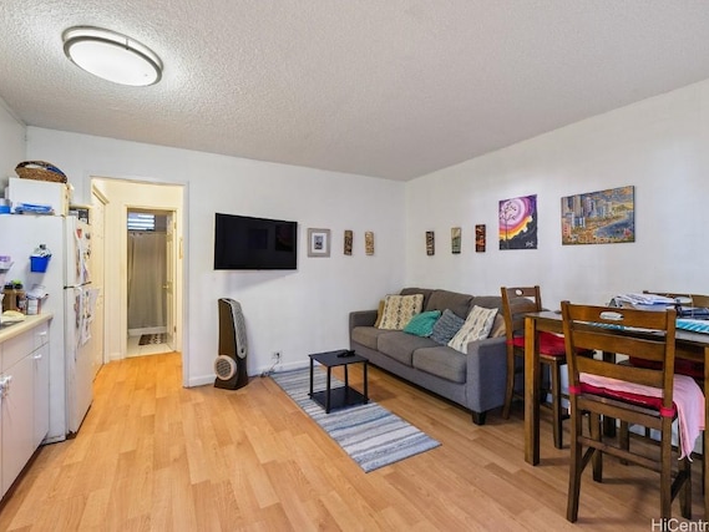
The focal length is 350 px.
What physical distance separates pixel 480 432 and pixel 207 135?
3321mm

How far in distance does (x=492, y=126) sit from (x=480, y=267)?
146cm

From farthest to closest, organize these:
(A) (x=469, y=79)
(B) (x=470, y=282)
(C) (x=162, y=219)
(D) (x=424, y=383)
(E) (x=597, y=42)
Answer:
(C) (x=162, y=219), (B) (x=470, y=282), (D) (x=424, y=383), (A) (x=469, y=79), (E) (x=597, y=42)

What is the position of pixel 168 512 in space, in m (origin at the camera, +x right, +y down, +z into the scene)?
(-0.92, 1.22, 1.73)

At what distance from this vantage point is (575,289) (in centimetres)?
288

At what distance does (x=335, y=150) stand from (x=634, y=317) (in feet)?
9.38

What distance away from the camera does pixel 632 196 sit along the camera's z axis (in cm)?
253

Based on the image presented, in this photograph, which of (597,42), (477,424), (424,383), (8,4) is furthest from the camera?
(424,383)

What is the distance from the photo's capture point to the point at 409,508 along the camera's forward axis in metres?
1.75

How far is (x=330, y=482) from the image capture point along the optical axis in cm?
196

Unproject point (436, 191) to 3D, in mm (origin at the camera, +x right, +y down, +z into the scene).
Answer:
(1031, -939, 4341)

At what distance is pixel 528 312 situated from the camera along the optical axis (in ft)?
9.34

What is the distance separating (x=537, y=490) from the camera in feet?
6.19

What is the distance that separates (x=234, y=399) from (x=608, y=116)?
388cm

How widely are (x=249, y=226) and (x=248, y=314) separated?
3.17 ft

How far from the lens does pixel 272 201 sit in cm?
395

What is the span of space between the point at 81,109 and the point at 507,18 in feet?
9.53

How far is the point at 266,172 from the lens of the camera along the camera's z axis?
391cm

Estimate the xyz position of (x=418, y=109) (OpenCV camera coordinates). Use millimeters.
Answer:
(476, -1177, 2594)

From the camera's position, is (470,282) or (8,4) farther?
(470,282)

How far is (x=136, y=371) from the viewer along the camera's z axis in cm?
392

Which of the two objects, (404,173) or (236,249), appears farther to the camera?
(404,173)

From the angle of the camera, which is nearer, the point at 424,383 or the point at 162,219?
the point at 424,383
